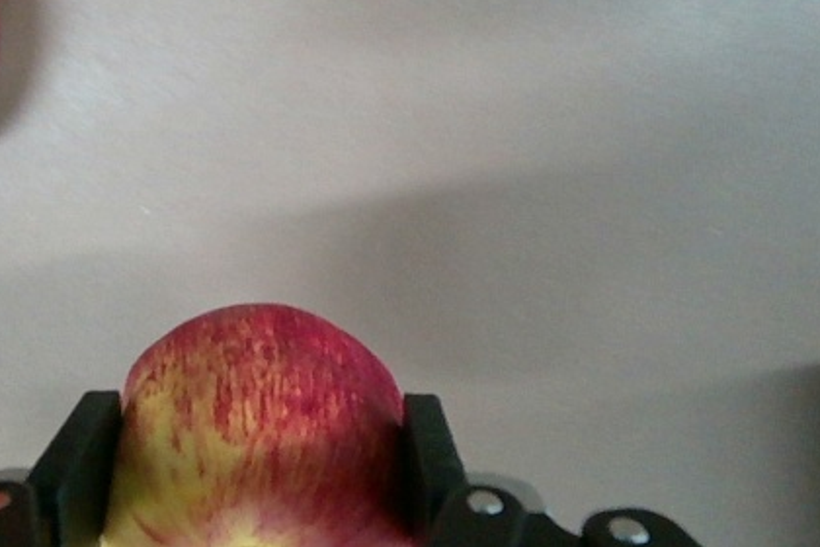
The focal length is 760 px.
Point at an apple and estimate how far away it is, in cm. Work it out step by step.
Position in the image: (254, 512)
Opposite edges: (116, 466), (399, 466)
Size in pixels = 399 - 116 = 283 px
Real size ~ 5.2 cm
Distance = focal length * real size / size in pixels = 760 * 5.2 / 283 = 14.0 cm
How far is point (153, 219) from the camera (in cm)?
28.0
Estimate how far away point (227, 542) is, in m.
0.129
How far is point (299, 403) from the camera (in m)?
0.135
